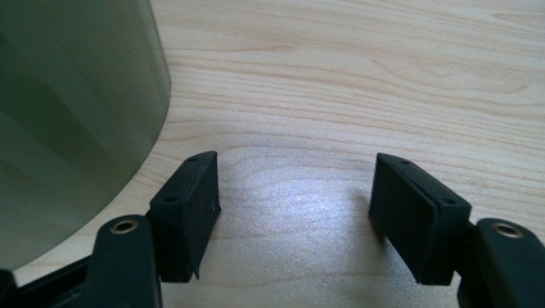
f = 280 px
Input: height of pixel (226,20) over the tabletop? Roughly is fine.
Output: 0 mm.
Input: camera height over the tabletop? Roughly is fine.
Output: 108 mm.
